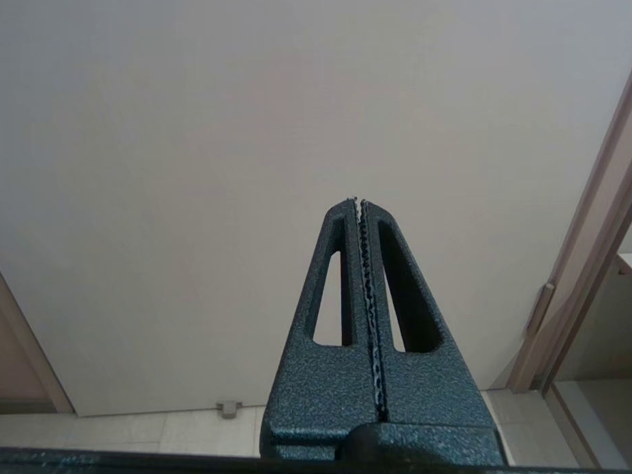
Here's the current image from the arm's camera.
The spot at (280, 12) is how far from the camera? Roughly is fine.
49 cm
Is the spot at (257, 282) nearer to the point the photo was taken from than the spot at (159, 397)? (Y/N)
Y
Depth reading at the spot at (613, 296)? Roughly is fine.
74 cm
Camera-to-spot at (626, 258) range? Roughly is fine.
68 cm
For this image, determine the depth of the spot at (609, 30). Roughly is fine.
52 cm
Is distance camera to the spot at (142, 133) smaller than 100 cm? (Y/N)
Y
